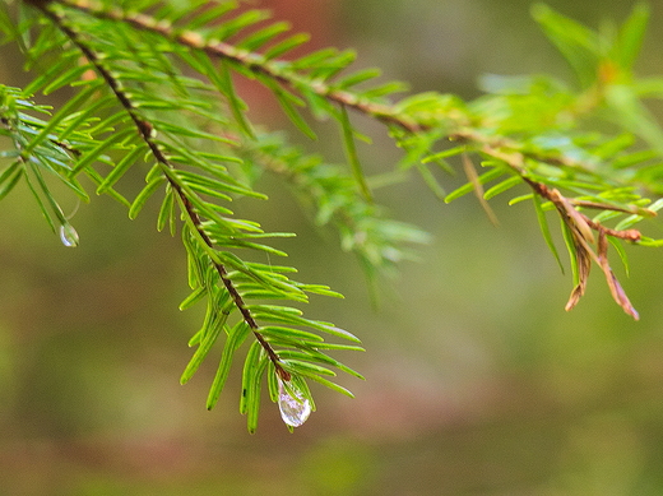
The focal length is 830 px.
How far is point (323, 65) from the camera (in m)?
0.118
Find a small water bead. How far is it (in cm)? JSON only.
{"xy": [292, 406], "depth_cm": 11.2}
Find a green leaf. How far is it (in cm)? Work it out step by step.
Location: (353, 154)
Edge pixels: (341, 106), (367, 200)
Span in the image = sqrt((367 - 341)^2 + (200 - 106)^2) = 98 px
True span: about 1.4 cm
Depth = focal length * true span / span in the image = 830 * 1.4 / 98 = 11.9 cm
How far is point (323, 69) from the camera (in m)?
0.118
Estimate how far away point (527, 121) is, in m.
0.102
